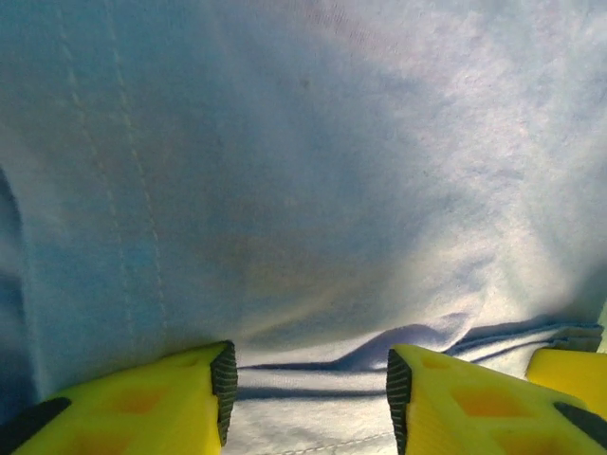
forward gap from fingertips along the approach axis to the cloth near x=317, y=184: 2 cm
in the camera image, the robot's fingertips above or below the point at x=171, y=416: above
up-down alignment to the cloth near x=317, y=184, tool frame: up: 4 cm
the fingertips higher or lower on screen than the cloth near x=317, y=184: lower
